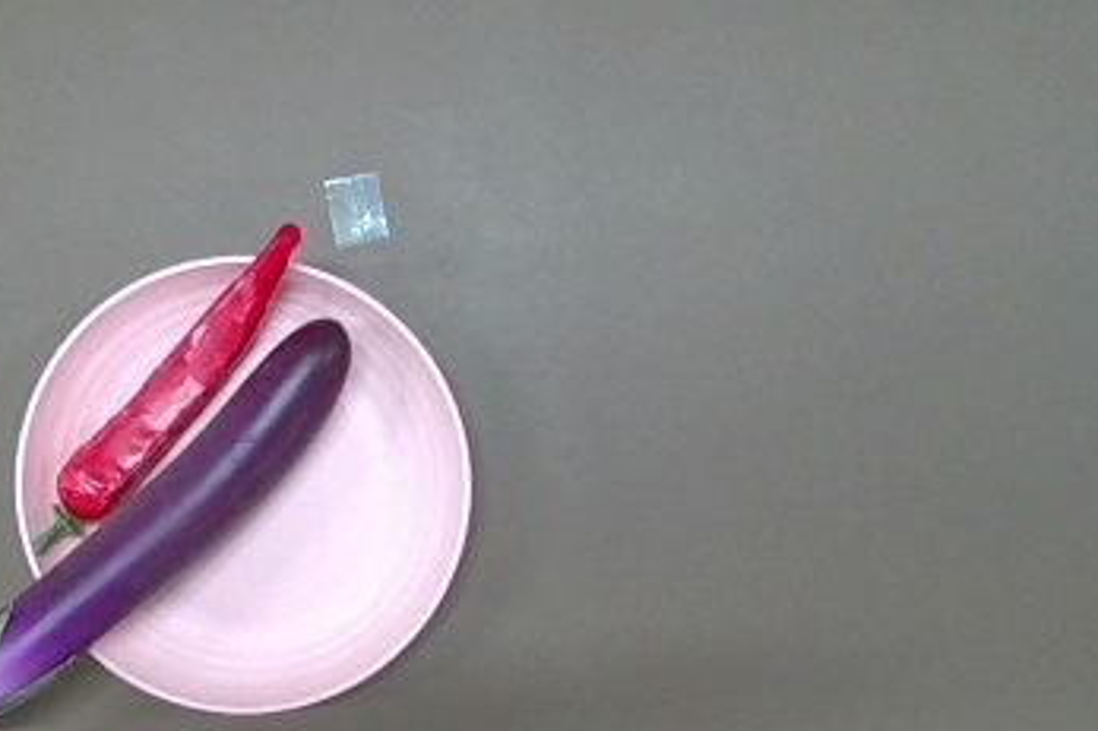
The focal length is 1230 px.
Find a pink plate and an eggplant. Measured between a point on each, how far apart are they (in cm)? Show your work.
Pink plate: pixel (333, 574), depth ≈ 54.5 cm
Eggplant: pixel (248, 447), depth ≈ 50.2 cm
Offset in the image plane ≈ 6.4 cm
Depth offset = 54.5 - 50.2 = 4.3 cm
Straight-line distance = √(offset in the image plane² + depth offset²) = √(6.4² + 4.3²) = 7.7 cm
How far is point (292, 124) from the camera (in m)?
0.544
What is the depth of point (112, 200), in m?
0.549
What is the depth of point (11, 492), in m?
0.558
